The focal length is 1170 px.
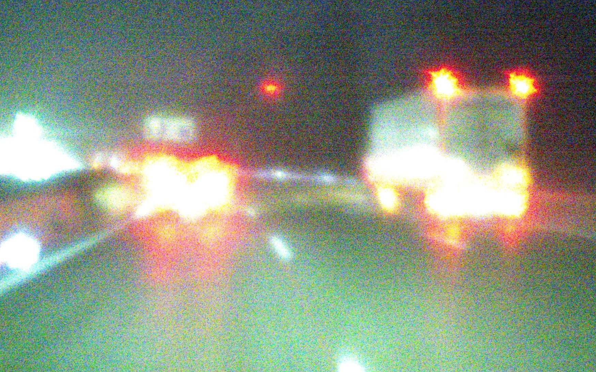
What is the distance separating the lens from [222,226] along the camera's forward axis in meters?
31.8

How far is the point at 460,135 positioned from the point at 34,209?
13.0 m

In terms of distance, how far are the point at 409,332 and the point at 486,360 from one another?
1.86 meters

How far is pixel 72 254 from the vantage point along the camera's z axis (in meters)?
21.2

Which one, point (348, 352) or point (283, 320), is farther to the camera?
point (283, 320)

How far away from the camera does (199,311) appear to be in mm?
12413

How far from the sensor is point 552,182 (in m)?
32.2

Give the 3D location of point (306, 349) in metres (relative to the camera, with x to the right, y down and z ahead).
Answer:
(0.07, 1.37, 9.84)

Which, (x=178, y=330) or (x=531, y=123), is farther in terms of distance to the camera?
(x=531, y=123)

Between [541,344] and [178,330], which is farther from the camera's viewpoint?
[178,330]

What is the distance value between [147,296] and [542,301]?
15.3ft

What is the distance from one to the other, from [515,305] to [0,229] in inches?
419

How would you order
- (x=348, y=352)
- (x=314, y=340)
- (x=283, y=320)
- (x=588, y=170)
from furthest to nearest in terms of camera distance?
(x=588, y=170)
(x=283, y=320)
(x=314, y=340)
(x=348, y=352)

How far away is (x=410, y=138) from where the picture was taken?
32.2 meters

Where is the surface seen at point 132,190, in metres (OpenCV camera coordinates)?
(-4.48, 0.12, 31.61)

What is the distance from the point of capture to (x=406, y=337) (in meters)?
10.5

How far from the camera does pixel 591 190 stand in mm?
31908

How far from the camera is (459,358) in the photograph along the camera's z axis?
9.64 metres

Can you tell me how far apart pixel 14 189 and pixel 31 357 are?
1497 cm

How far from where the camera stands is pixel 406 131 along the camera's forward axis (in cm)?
3208

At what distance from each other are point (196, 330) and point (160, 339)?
1.98ft

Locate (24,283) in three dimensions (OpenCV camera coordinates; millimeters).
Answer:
(-3705, 1316, 15779)

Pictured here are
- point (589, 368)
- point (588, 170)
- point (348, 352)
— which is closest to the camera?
point (589, 368)
